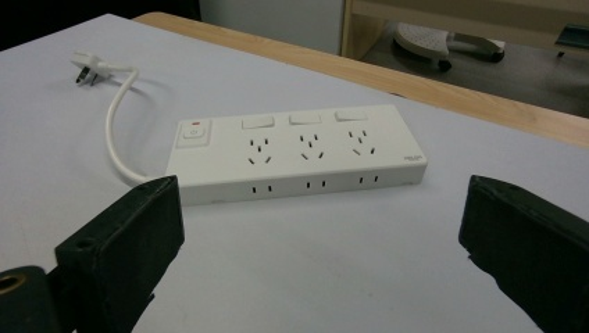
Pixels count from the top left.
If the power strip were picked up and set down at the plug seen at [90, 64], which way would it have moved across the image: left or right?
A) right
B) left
B
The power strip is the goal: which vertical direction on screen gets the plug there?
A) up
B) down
B
